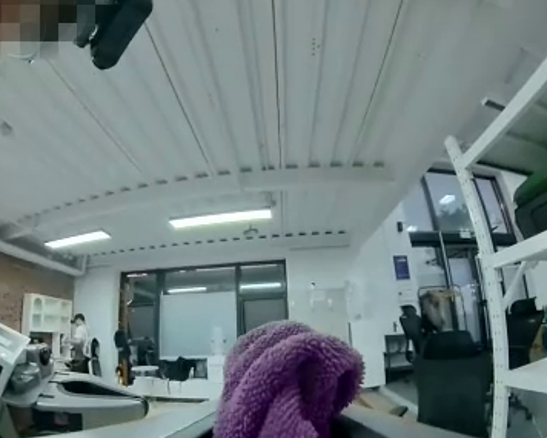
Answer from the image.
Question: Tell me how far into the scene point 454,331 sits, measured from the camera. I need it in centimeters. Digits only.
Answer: 120.3

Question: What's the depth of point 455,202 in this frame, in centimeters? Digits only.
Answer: 489.8

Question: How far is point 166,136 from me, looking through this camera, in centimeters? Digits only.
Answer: 206.5

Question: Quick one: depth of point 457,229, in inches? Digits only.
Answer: 178.9

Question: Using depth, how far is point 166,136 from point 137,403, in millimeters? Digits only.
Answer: 2287

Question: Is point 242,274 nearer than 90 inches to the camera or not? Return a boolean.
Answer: false

